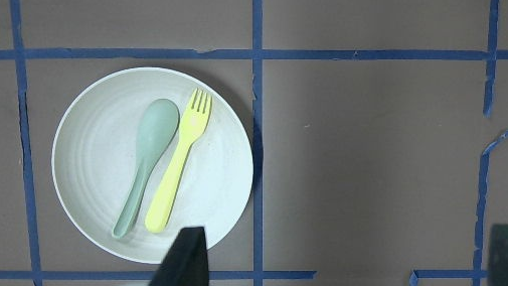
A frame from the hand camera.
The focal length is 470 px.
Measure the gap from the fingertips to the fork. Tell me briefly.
Around 35.5 cm, I'd say.
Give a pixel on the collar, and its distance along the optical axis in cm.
I can't tell, because I don't see any collar.
